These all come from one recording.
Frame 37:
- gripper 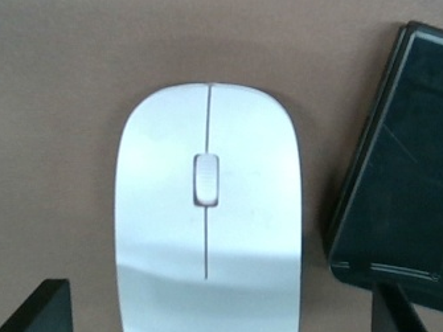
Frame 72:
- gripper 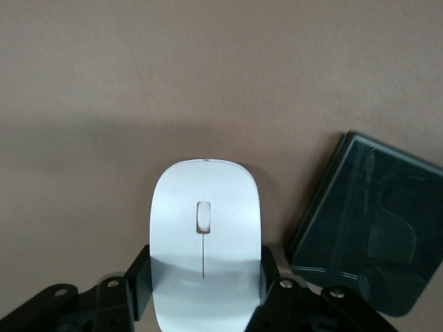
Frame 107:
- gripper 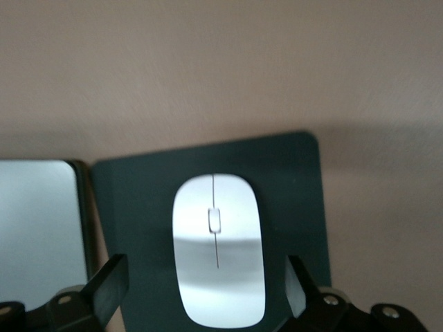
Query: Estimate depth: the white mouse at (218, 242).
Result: approximately 17.1 cm
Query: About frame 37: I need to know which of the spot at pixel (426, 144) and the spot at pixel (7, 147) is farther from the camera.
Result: the spot at pixel (7, 147)
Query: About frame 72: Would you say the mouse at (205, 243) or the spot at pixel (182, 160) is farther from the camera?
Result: the spot at pixel (182, 160)
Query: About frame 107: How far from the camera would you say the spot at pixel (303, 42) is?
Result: approximately 16.7 cm
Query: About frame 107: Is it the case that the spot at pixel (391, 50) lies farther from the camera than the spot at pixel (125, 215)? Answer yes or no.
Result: no
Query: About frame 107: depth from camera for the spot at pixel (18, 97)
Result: approximately 18.9 cm
